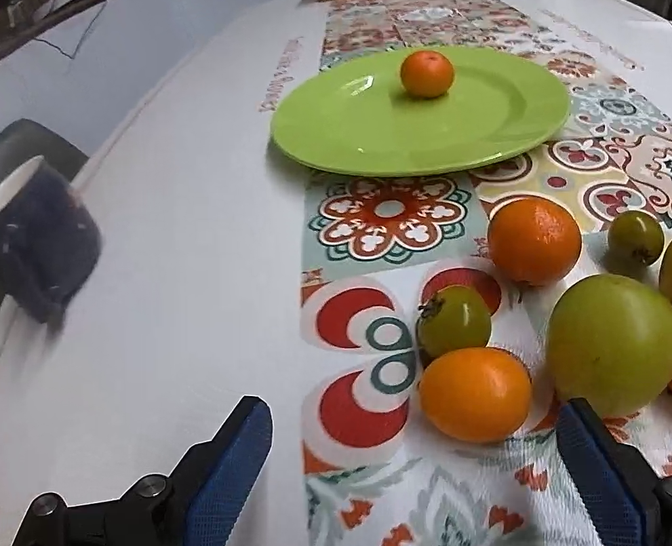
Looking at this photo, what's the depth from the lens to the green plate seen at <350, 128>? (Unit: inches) about 11.5 inches
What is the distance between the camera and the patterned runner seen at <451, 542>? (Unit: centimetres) about 11.1 centimetres
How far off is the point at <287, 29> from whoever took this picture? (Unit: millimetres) about 618 millimetres
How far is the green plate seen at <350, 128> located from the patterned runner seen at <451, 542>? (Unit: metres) about 0.265 metres
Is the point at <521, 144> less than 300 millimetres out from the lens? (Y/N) Y
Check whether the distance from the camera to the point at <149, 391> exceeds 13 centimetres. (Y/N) Y
